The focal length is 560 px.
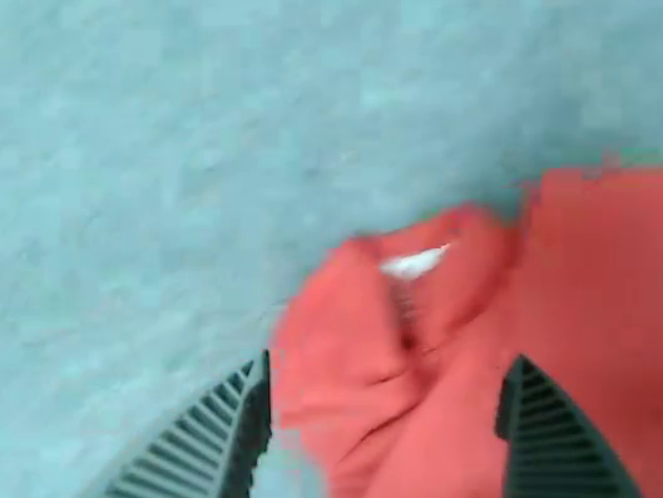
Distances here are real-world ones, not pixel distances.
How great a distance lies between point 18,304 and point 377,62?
0.241 metres

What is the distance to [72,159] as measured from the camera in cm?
32.6

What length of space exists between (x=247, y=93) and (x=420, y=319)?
0.513 ft

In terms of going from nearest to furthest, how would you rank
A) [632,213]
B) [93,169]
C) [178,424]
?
[178,424] < [632,213] < [93,169]

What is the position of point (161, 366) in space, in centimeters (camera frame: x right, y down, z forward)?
(-9.1, 6.3, 29.9)

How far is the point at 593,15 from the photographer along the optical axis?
0.291 metres

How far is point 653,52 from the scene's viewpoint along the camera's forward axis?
283 mm

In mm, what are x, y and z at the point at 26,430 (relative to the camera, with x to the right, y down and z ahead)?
(-168, 100, 306)

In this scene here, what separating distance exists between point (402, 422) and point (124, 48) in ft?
0.850

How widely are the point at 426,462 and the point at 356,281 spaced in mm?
85

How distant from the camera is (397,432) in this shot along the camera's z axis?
0.817ft

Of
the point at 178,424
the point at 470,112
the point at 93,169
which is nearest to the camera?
the point at 178,424

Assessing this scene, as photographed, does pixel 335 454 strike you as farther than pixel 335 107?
No

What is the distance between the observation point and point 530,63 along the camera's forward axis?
0.292 meters

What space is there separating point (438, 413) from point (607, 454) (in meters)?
0.155

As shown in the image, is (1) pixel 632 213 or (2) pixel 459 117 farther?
(2) pixel 459 117

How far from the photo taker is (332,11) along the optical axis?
1.030ft

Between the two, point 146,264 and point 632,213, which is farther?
point 146,264

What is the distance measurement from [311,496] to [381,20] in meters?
0.249

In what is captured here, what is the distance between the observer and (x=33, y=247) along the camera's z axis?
0.321 meters

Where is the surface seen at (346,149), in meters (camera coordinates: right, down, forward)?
(0.008, -0.052, 0.299)

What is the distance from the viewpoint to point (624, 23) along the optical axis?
288mm

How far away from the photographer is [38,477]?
302 mm
